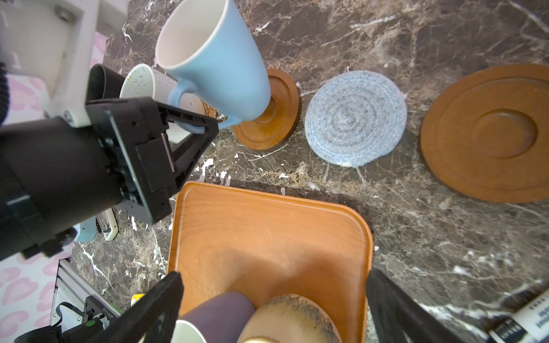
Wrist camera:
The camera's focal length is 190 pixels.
1. What's the left/right, up/down, in/out move that gets the jaws onto the wooden coaster seen at <276, 119>?
A) 0.2 in right; 1.2 in down; 8.1 in forward
B) 0.2 in right; 1.2 in up; 8.1 in forward
B
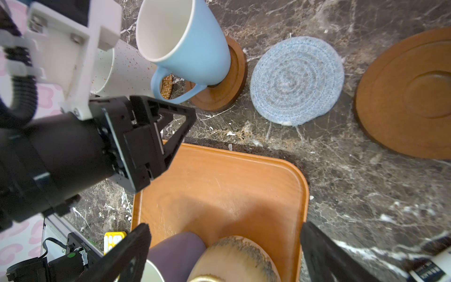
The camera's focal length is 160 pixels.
2. What's the left/right, up/down, in/out move that gets the jaws onto the light-blue mug seen at <188, 41>?
A) 1.4 in left; 3.9 in up; 4.4 in forward
B) 1.4 in right; 3.9 in down; 4.4 in forward
C) 1.4 in left; 3.9 in down; 4.4 in forward
D) 1.4 in right; 3.9 in up; 4.4 in forward
A
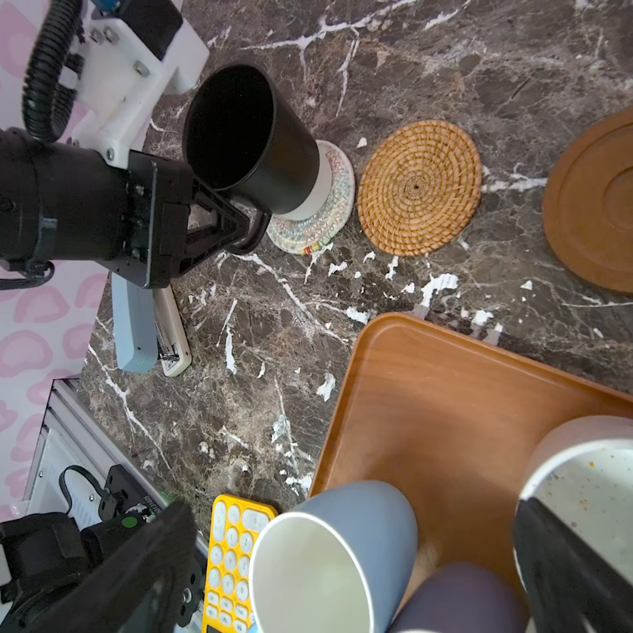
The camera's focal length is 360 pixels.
3. What's the left/right, up/down, in/out move that gets the jaws onto the cream coaster seen at <333, 220>?
0.7 in left; 0.6 in up; 10.5 in forward
